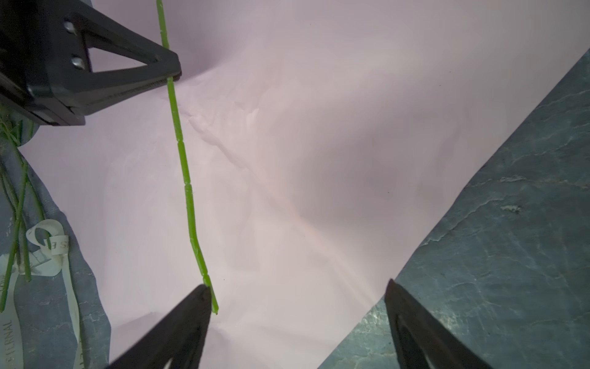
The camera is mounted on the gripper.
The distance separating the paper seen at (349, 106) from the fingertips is 15 cm.
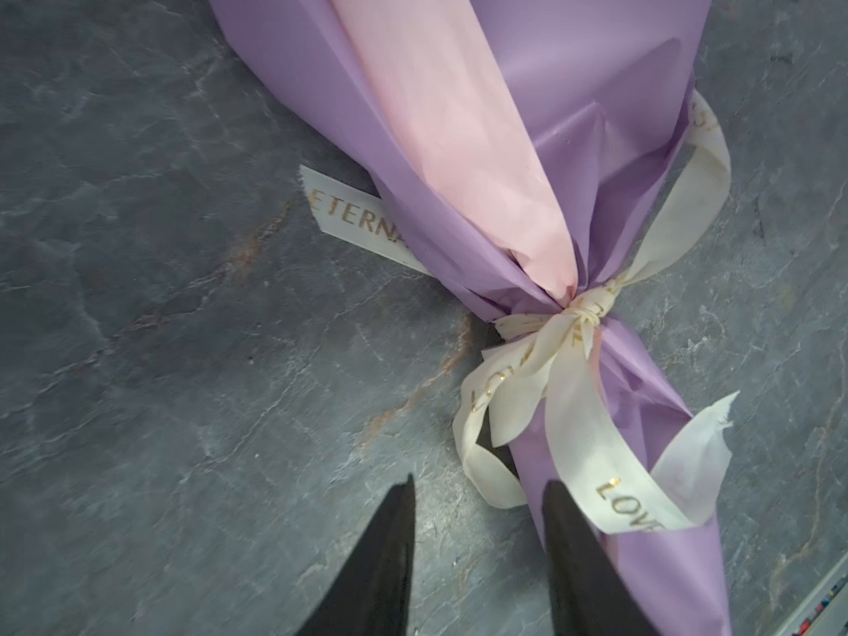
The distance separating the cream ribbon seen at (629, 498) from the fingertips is 6 cm.
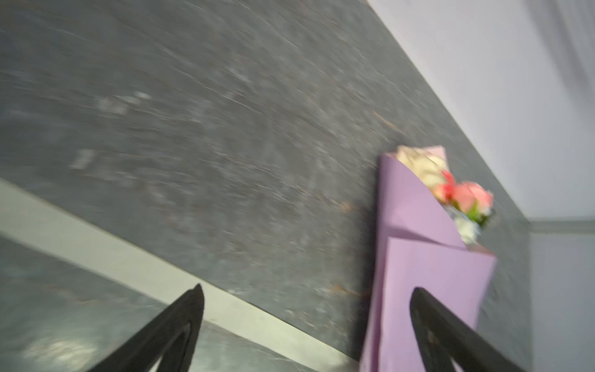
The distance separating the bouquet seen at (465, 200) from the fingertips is 36 cm.
